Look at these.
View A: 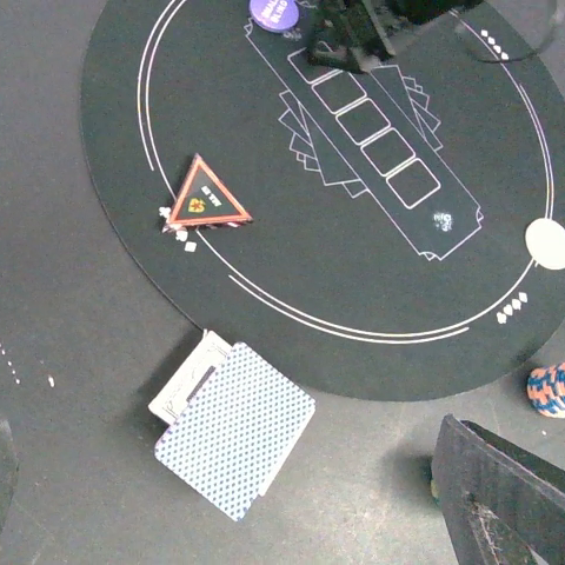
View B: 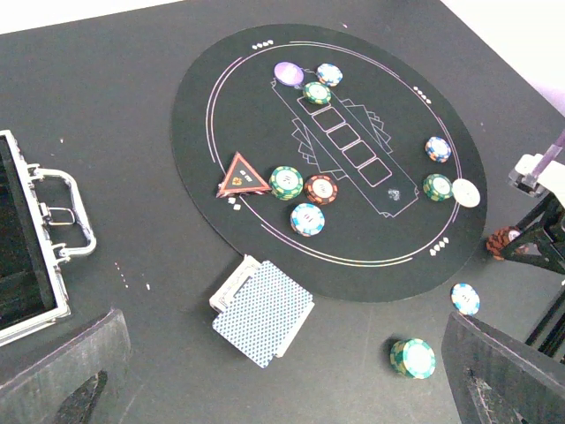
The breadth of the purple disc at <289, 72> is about 4.8 centimeters.
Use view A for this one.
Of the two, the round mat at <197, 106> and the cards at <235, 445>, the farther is the round mat.
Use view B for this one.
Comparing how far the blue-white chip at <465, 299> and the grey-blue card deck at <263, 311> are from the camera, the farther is the blue-white chip.
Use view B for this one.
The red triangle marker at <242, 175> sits 42.8 centimeters from the camera.
